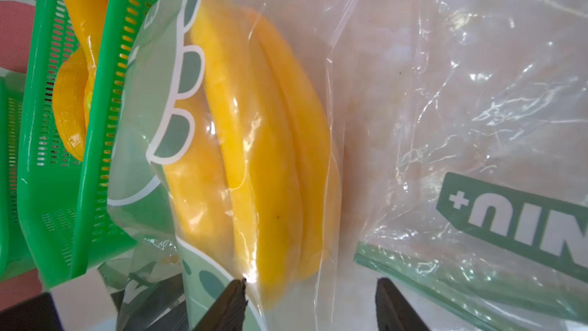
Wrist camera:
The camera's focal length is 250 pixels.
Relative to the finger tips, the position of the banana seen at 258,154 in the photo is higher.
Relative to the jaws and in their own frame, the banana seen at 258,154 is 2.1 centimeters to the left, 4.0 centimeters up and 3.5 centimeters forward.
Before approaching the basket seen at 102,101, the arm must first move 16.5 centimeters to the left and 3.6 centimeters up.
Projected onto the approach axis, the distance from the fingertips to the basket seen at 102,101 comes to 13.3 centimeters.
